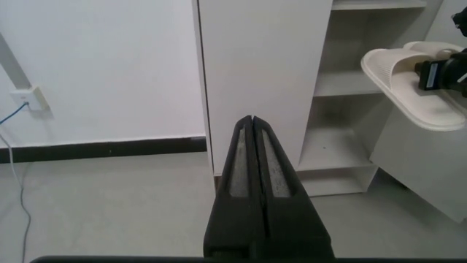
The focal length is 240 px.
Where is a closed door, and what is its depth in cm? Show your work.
Position in the image: (263, 66)
Endpoints: (206, 87), (314, 87)
Apparent size = 314 - 206 = 108 px
Actual size ~ 20.4 cm
Distance = focal length * actual size / apparent size = 240 * 20.4 / 108 = 45.3 cm
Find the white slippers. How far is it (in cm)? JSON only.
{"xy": [409, 80], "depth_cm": 32.9}
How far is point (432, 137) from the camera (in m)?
0.465
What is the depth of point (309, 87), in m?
0.454
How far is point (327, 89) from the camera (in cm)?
53.4
